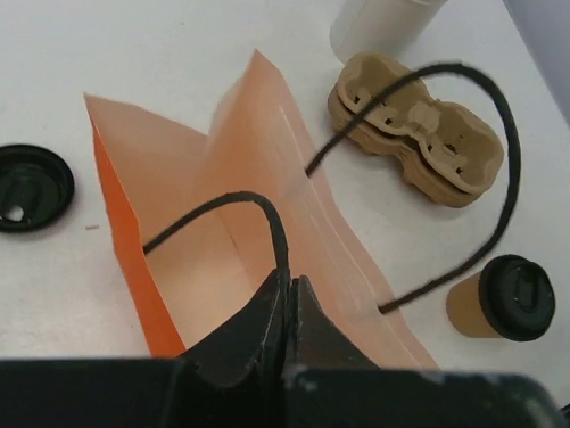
[INFO] depth reading for pixel x=299, y=334: 0.089 meters.
[INFO] more distant of pixel x=271, y=367 / pixel x=41, y=321: Pixel x=41, y=321.
[INFO] depth of pixel x=478, y=138: 0.530 meters.
[INFO] proximity winner pixel x=550, y=108 vs pixel x=535, y=221: Pixel x=535, y=221.
[INFO] pixel x=562, y=10 camera depth: 0.725 meters.
[INFO] pixel x=535, y=221 to pixel x=299, y=334 straight line: 0.624 meters.
